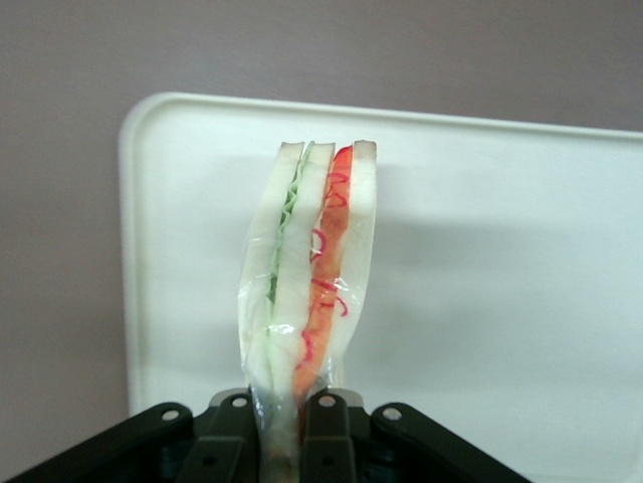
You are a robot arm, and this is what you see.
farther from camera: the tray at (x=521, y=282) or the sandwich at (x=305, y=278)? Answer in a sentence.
That's the tray.
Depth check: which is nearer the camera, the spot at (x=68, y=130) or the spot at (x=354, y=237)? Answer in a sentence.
That's the spot at (x=354, y=237).
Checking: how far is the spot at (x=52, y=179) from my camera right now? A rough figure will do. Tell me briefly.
Approximately 10 inches.
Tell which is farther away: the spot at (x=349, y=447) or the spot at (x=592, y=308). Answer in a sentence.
The spot at (x=592, y=308) is farther.
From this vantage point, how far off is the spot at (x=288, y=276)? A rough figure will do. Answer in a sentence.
I'd estimate 6 inches.
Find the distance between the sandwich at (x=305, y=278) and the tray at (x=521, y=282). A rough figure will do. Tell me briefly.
Estimated: 7 inches.
